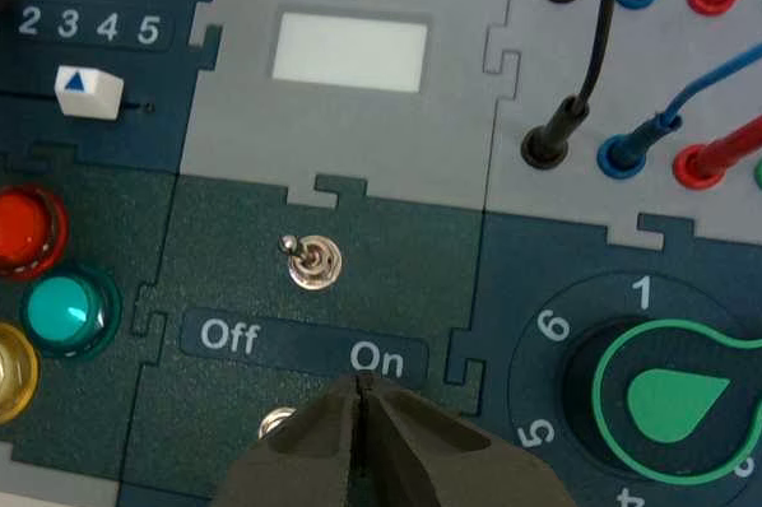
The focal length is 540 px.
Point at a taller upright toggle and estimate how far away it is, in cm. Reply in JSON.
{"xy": [311, 261], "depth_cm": 17.0}
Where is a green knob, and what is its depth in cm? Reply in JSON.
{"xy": [681, 401], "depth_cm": 13.6}
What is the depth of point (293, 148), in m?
0.178
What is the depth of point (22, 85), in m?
0.190
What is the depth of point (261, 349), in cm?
17.0
